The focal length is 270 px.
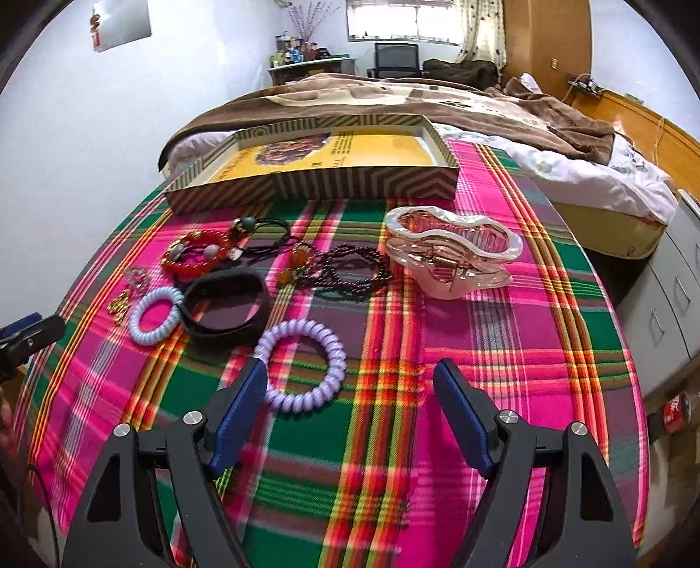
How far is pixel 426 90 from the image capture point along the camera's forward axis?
3.334ft

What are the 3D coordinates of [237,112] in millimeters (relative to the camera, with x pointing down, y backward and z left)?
(-637, -729, 388)

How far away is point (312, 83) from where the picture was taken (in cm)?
94.9

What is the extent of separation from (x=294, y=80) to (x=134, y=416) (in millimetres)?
2910

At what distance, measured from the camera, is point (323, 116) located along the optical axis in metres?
0.66

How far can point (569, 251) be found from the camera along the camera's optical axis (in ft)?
0.60

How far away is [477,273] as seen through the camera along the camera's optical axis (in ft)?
0.49

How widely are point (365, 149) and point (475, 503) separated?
38.0 cm

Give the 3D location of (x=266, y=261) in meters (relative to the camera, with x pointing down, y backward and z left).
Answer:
(-0.024, -0.199, 0.062)

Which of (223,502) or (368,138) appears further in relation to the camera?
(368,138)

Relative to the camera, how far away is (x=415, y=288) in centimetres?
16.9

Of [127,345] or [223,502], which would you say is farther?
[127,345]

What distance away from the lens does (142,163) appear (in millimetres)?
1038

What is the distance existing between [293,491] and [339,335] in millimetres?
89

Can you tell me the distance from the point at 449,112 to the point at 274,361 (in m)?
0.95

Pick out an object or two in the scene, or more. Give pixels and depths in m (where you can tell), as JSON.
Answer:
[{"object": "striped open box", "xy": [315, 181], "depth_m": 0.234}, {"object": "red bead bracelet", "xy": [197, 257]}, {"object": "purple coil hair tie", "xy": [306, 365]}, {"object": "black band", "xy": [228, 305]}, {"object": "blue coil tie", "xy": [155, 316]}, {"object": "dark bead necklace", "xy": [350, 270]}]

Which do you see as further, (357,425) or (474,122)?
(474,122)

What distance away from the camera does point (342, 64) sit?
1.81 meters
